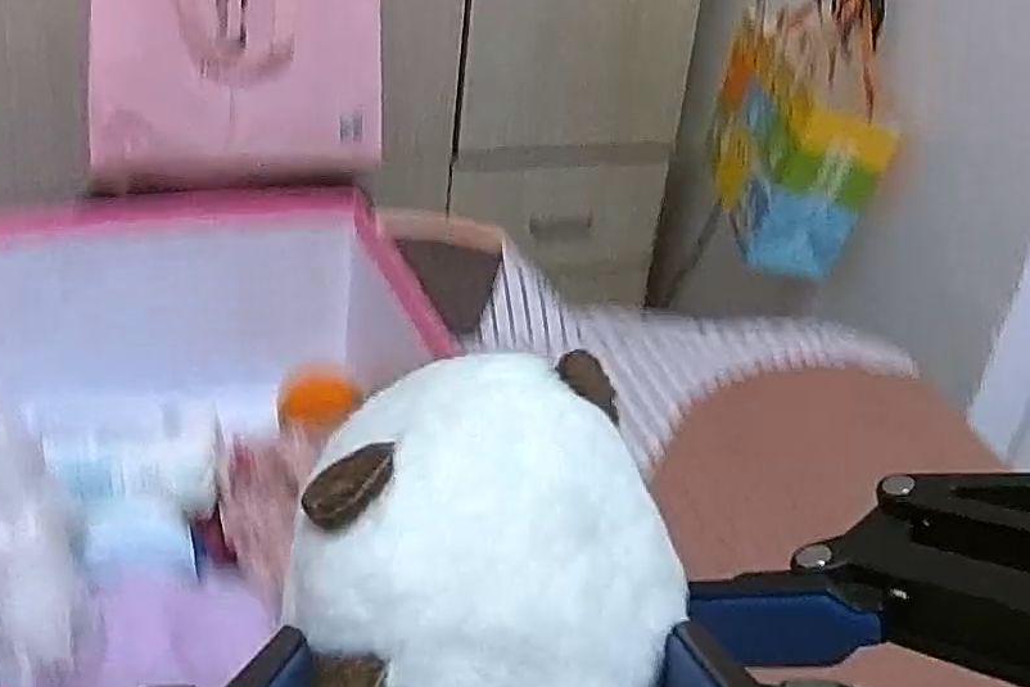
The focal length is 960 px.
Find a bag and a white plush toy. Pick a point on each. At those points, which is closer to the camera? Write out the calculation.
Bag: at (235, 55), depth ≈ 94.2 cm
White plush toy: at (486, 595), depth ≈ 14.1 cm
Compare the depths: 14.1 < 94.2
Closer: white plush toy
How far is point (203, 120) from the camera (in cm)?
94.4
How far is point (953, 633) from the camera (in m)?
0.158
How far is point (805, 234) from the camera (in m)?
0.982
